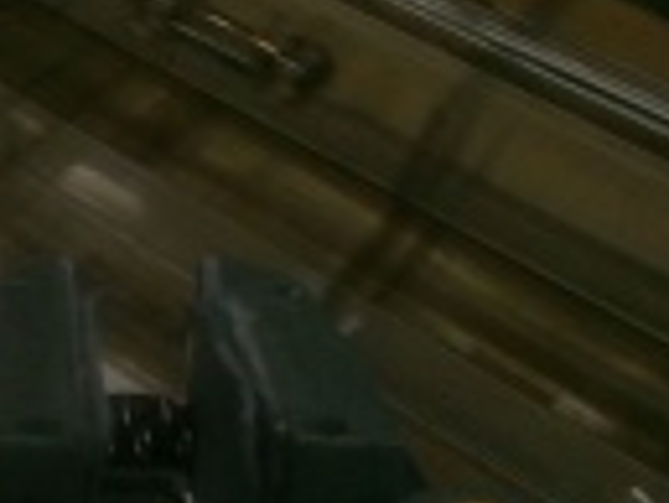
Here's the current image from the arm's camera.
Query: Find the distance between the small bar handle located at (230, 33) and the camera.
Result: ~7.7 inches
Query: Is the surface at (526, 199) at less than 4.6 inches from the camera? True or false?
Result: false
Query: distance from the surface at (640, 241) to the surface at (75, 407)?
Result: ~4.9 inches
Query: Work out how far the surface at (241, 396) is from the camera's viewpoint.
Result: ~3.4 inches
Query: The small bar handle located at (230, 33) and the surface at (526, 199): distance?
Result: ~2.2 inches
